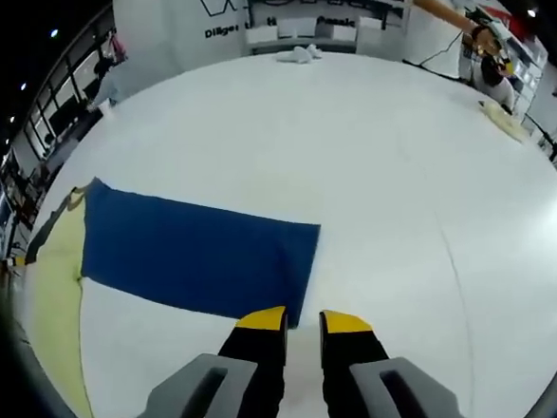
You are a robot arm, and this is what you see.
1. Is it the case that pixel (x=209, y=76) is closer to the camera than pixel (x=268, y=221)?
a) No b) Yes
a
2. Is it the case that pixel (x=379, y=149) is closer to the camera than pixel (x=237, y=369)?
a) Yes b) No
b
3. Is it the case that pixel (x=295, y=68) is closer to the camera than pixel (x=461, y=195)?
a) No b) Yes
a
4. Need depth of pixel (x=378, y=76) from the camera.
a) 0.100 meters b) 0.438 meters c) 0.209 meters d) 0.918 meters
b
